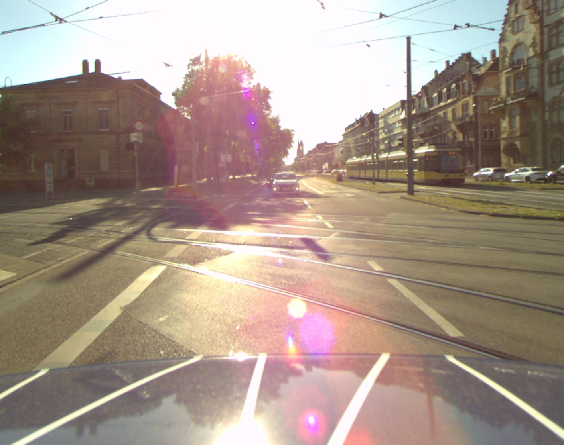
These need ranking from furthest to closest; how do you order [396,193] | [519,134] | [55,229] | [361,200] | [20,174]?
[519,134] > [20,174] > [396,193] > [361,200] > [55,229]

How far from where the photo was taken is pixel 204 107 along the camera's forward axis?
133 ft

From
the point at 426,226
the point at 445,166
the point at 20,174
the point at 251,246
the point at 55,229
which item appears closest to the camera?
the point at 251,246

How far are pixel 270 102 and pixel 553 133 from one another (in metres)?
30.3

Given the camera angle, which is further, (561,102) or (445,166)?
(561,102)

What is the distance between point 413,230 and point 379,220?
1777mm

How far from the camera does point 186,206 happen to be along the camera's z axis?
1695 centimetres

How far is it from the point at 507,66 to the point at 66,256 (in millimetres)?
47972

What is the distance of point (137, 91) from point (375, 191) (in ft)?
82.0

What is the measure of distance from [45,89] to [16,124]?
24.2ft

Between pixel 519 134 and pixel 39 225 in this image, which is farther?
pixel 519 134

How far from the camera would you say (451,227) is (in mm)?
9543

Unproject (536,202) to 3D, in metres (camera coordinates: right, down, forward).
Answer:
(9.98, -0.87, 14.92)

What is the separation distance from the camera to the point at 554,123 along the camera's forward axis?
35277 mm

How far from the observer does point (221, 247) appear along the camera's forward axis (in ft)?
25.3

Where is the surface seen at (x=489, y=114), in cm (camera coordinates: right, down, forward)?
(2719, -1431, 4786)

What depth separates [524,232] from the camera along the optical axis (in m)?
8.80

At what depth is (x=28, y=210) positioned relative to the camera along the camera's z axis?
51.0ft

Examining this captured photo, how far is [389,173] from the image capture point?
40003mm

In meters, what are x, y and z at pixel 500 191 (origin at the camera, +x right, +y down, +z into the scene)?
(12.01, -1.82, 20.70)

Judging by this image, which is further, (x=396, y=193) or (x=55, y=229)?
(x=396, y=193)

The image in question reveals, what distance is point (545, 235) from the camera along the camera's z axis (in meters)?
8.44

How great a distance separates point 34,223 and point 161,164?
102 ft
